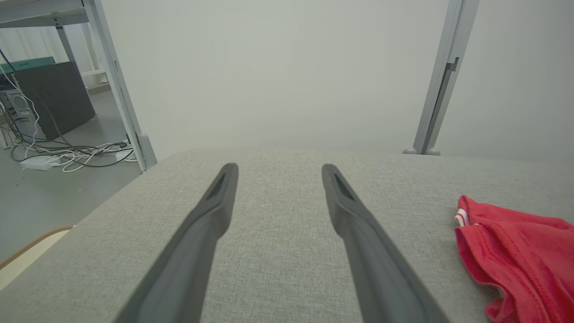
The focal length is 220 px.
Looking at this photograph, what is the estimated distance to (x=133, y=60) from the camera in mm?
748

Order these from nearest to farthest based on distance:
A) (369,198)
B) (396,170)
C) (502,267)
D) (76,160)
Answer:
1. (502,267)
2. (369,198)
3. (396,170)
4. (76,160)

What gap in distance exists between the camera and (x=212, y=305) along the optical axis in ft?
0.576

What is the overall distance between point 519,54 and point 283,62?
2.017 ft

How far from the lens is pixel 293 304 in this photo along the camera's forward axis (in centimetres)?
17.3

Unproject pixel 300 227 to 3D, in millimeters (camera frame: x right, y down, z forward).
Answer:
(15, 82, 244)

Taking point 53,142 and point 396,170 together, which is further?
point 53,142

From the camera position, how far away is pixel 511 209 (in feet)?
0.829

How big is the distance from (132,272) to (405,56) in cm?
70.2

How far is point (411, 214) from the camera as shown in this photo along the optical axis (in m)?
0.253

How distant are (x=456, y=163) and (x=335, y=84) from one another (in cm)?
38.6

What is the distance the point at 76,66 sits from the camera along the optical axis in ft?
5.433

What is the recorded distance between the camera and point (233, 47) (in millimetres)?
655

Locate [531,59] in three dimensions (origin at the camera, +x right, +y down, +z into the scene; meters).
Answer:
(0.625, -0.239, 0.529)

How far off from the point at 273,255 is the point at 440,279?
5.84 inches

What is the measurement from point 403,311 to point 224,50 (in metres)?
0.739

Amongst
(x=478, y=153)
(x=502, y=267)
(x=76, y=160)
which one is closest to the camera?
(x=502, y=267)

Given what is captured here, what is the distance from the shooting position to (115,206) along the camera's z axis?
0.310 meters

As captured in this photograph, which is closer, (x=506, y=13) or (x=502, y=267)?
(x=502, y=267)

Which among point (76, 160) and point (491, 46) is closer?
point (491, 46)

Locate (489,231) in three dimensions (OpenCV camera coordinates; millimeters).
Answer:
(179, 69, 187)

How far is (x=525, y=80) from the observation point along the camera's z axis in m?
0.553

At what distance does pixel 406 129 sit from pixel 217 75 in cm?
61.7
